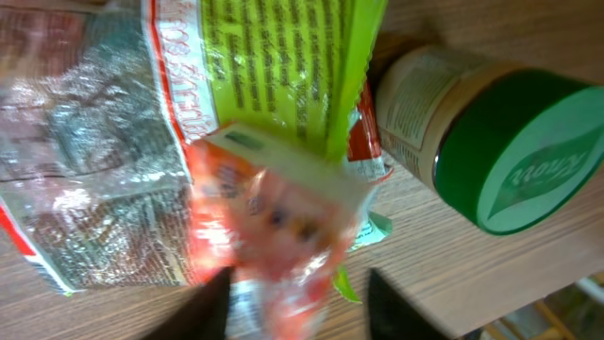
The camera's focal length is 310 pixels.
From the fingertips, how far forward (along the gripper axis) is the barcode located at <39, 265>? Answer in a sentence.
Ignoring sideways offset, the barcode located at <39, 265> is ahead of the fingertips along the gripper's pointing direction by 24 millimetres.
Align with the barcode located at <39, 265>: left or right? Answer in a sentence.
To bring the tool in line with the barcode located at <39, 265>, nudge it left.
